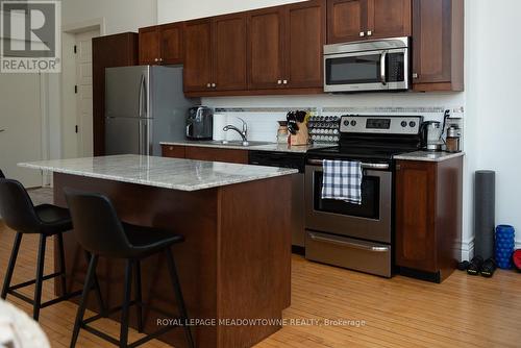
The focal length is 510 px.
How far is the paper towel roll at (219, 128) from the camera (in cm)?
544.9
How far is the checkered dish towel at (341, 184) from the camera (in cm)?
385.5
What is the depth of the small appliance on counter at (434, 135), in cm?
404.3
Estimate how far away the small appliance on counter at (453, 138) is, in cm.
390.8
